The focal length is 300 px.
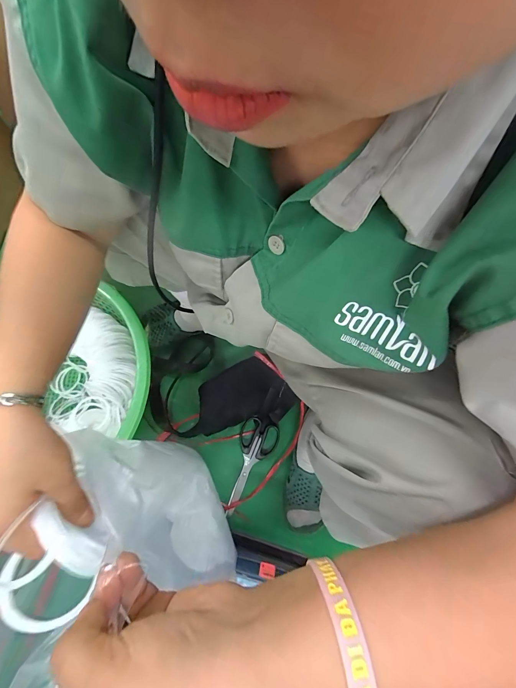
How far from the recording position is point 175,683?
0.376ft

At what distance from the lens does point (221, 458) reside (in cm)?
59.9

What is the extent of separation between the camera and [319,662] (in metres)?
0.124

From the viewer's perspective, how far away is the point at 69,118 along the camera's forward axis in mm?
182

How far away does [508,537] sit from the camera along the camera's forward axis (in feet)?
0.507

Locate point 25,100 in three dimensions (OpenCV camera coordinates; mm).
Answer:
(-161, -168, 205)

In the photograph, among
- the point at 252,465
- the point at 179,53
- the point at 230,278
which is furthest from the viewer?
the point at 252,465

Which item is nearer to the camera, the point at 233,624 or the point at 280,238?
the point at 233,624

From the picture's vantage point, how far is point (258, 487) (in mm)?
577

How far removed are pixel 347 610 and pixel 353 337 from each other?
0.464 feet

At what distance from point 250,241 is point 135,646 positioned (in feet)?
0.833

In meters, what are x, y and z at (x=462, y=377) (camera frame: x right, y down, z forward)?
(0.114, 0.019, 0.166)

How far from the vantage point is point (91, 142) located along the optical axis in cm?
19.1

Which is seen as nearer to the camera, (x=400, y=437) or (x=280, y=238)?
(x=400, y=437)

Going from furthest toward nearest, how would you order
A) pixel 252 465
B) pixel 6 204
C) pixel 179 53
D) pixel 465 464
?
1. pixel 6 204
2. pixel 252 465
3. pixel 465 464
4. pixel 179 53

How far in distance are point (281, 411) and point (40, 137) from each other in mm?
513

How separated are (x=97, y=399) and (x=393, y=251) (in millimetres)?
599

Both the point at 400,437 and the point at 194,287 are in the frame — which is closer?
the point at 400,437

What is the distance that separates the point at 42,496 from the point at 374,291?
0.903 ft

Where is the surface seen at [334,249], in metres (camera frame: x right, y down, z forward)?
(0.044, -0.054, 0.169)

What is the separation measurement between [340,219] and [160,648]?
0.201 metres

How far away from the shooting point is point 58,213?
266mm

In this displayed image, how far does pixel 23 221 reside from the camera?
26.6 centimetres
